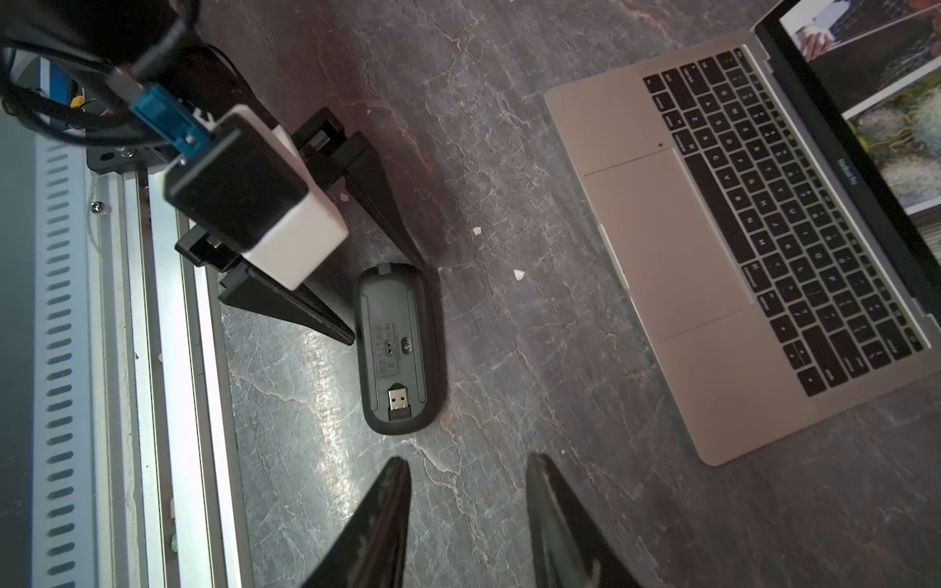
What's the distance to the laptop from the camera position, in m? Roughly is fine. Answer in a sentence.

The distance from the camera to the laptop comes out to 0.29 metres.

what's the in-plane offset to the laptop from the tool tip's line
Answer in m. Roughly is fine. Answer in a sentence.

Depth aside, aligning with the laptop needs a move of 0.25 metres right and 0.06 metres up.

